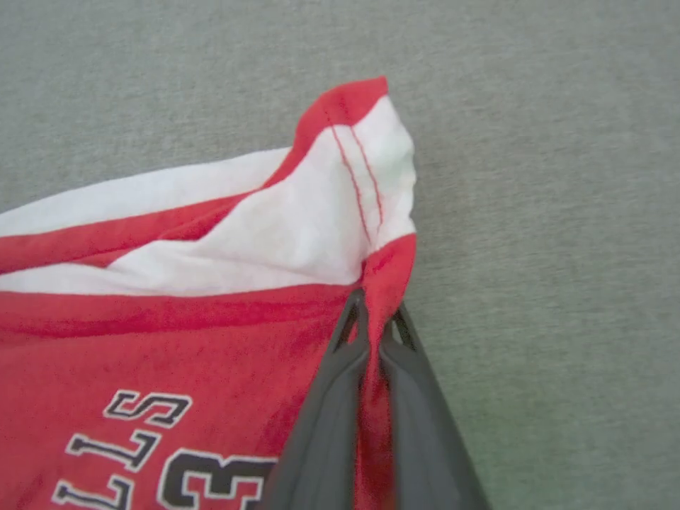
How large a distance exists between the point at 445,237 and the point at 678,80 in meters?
0.123

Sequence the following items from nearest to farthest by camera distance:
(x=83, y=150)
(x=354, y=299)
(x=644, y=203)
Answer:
1. (x=354, y=299)
2. (x=644, y=203)
3. (x=83, y=150)

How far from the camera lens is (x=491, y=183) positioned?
12.4cm

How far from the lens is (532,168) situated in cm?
12.4

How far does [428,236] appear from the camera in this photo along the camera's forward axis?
0.122 metres

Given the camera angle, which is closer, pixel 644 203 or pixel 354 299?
pixel 354 299

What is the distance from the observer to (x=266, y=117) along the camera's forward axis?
146 millimetres

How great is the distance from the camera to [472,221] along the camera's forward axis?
122mm

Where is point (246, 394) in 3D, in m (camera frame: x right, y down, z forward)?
(-0.026, 0.039, 0.100)

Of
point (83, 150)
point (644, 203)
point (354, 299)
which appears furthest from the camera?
point (83, 150)

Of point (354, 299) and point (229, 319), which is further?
point (229, 319)

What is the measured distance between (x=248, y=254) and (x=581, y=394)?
114mm

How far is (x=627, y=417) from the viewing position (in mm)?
100

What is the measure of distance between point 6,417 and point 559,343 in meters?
0.174

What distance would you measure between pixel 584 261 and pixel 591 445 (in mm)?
59

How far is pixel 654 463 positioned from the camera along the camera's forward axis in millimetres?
96

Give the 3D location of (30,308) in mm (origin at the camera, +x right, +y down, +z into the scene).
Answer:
(-103, 18, 123)

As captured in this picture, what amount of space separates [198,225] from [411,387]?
8.7 centimetres

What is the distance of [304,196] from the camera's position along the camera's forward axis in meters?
0.101

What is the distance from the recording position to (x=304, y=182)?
3.94 inches

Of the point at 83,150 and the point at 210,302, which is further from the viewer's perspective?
the point at 83,150

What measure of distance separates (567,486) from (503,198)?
0.096m

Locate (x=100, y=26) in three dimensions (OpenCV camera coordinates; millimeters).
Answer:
(-122, -116, 183)
